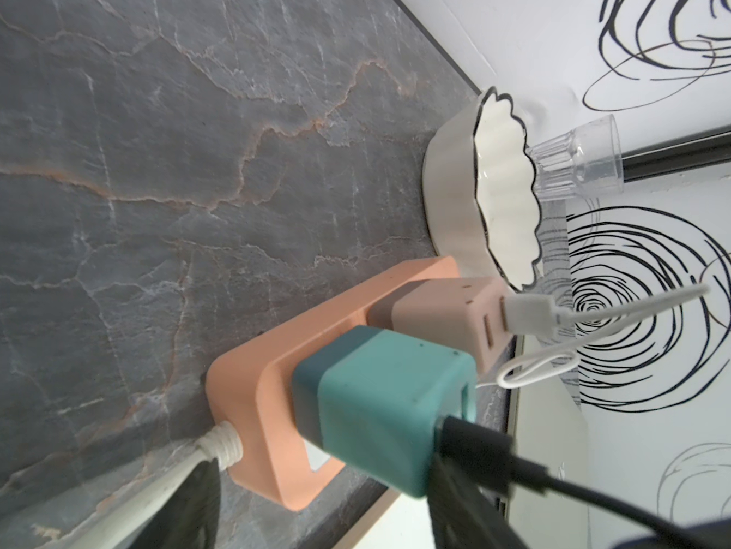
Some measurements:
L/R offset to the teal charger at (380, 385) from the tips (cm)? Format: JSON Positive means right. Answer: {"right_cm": 1.7}
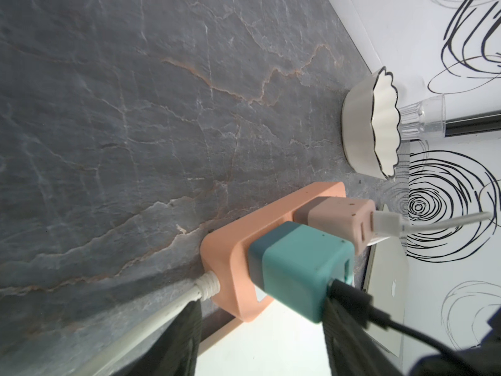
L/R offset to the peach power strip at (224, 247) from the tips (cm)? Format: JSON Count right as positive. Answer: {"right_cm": -2.0}
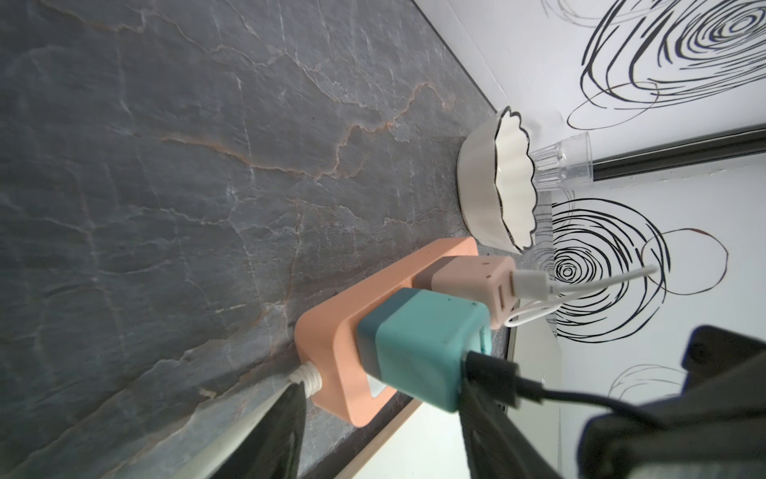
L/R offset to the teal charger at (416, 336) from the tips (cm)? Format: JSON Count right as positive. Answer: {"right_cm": 1.3}
